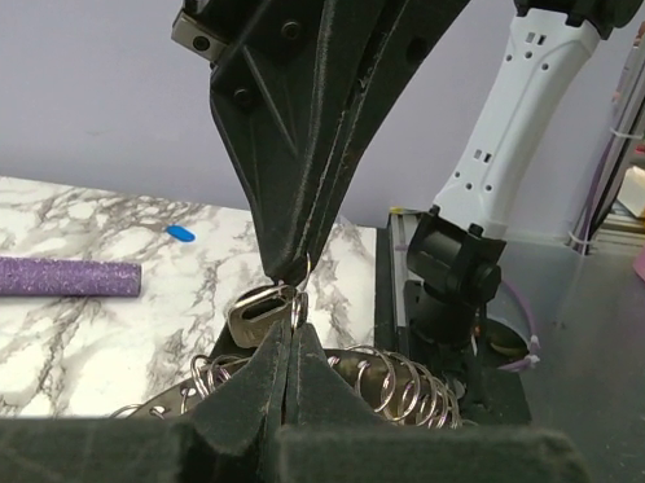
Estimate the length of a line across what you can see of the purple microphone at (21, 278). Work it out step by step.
True size ≈ 4.1 cm
Endpoints: (21, 258), (21, 296)
Size in pixels = 296 - 258 = 38 px
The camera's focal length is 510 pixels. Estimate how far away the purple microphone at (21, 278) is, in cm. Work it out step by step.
Depth = focal length * true size / size in pixels = 510 * 4.1 / 38 = 55.0 cm
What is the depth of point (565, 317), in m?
0.635
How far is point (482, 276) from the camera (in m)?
0.474
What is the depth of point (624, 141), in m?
0.695
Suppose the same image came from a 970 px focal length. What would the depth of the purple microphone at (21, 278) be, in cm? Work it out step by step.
Depth = focal length * true size / size in pixels = 970 * 4.1 / 38 = 104.7 cm
